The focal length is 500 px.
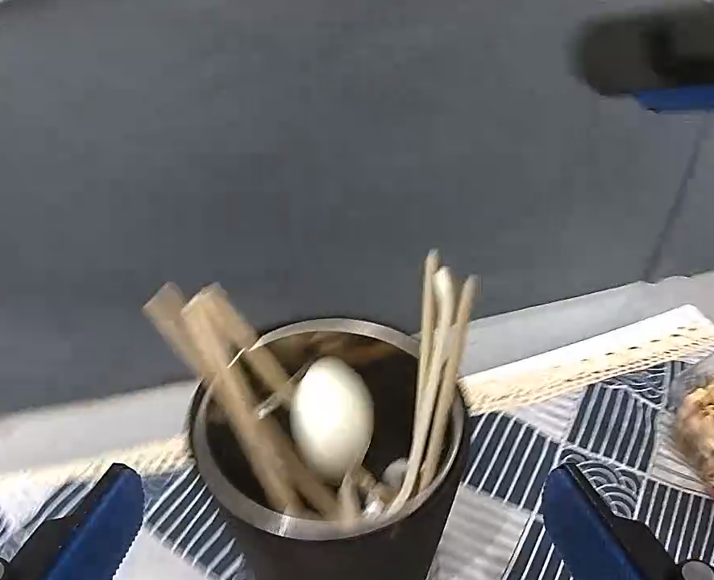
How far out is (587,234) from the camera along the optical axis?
0.405 meters

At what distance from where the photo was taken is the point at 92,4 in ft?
0.657

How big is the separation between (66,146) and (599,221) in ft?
1.354

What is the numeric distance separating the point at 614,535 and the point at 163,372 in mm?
355

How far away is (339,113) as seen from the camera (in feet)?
0.931

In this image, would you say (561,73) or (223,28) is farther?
(561,73)

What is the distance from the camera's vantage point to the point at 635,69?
88mm

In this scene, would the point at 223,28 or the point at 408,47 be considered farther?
the point at 408,47

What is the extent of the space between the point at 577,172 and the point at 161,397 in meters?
0.380

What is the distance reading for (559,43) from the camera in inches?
11.26

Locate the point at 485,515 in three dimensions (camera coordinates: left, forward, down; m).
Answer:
(-0.086, 0.296, 0.147)

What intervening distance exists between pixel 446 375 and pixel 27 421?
0.374 metres

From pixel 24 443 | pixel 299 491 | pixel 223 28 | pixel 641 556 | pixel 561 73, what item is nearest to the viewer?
pixel 641 556

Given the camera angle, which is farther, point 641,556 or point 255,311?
point 255,311

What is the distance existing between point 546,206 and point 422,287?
4.74 inches

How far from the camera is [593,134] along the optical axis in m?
0.340

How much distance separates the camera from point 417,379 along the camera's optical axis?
19.9 centimetres

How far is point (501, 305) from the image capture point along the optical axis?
1.414ft

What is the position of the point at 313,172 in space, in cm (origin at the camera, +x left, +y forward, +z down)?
(2.6, 30.3, -7.3)

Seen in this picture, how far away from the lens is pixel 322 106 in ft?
0.912

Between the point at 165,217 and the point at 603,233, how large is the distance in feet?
1.188

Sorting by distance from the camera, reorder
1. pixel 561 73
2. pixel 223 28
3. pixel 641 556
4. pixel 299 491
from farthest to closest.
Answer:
pixel 561 73 → pixel 223 28 → pixel 299 491 → pixel 641 556

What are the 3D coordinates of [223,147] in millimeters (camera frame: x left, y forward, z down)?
(77, 276, -84)
